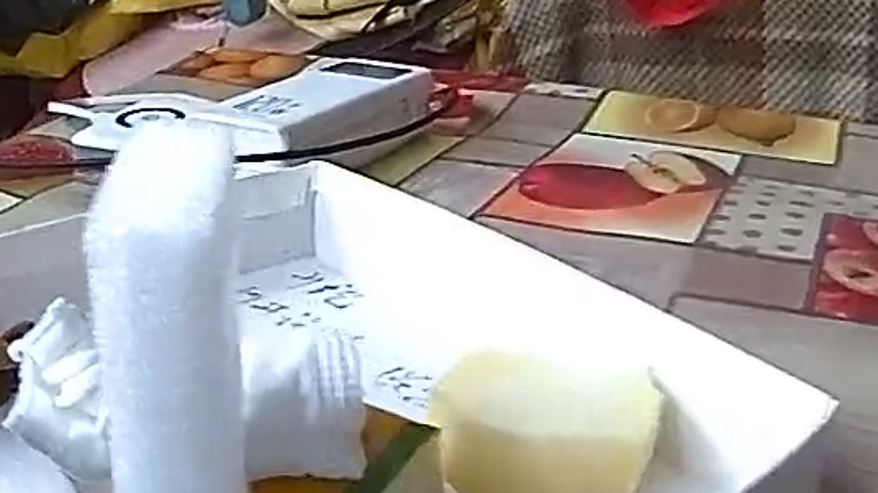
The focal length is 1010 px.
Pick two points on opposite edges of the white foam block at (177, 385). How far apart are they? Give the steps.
Physical span ≈ 2.2 cm
Opposite edges: (103, 389), (241, 383)
Span in the image = √((241 - 103)² + (389 - 383)²) = 138 px
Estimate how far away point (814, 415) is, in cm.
24.8
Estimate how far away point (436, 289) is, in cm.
34.9
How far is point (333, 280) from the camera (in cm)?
39.6
